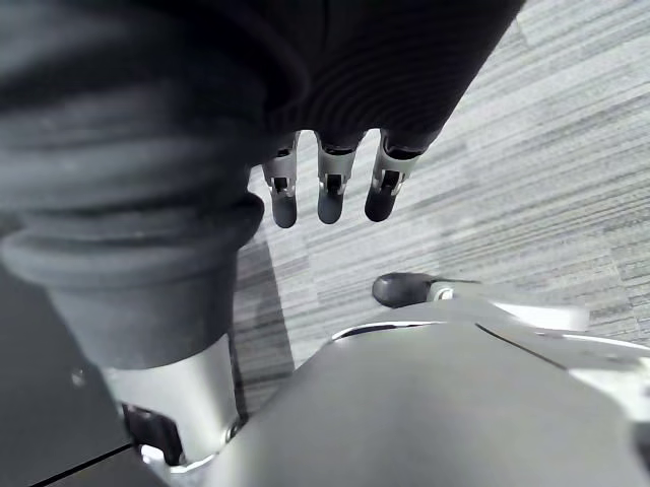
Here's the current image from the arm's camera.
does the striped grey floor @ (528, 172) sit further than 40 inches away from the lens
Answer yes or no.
no
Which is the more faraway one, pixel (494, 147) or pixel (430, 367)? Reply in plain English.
It's pixel (494, 147).
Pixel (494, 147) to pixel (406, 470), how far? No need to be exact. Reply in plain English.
Around 22 inches, point to point.
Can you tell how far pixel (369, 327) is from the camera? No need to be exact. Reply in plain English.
I'd say 6 inches.
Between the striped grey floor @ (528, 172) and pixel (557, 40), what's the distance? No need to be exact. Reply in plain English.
It's about 8 inches.
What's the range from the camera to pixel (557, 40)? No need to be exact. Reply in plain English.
I'd estimate 18 inches.
